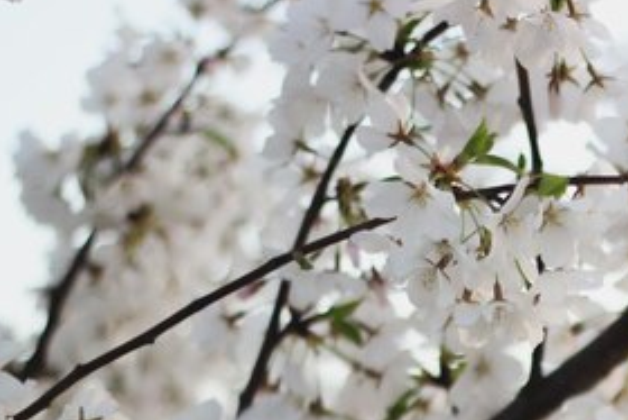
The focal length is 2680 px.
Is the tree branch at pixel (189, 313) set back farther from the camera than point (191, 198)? no
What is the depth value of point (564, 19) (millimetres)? 953 millimetres
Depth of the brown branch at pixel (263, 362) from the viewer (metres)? 1.083 metres
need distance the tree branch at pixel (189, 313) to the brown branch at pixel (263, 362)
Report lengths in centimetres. 11.5 centimetres
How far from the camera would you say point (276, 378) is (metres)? 1.106 metres
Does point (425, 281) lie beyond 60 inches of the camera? no
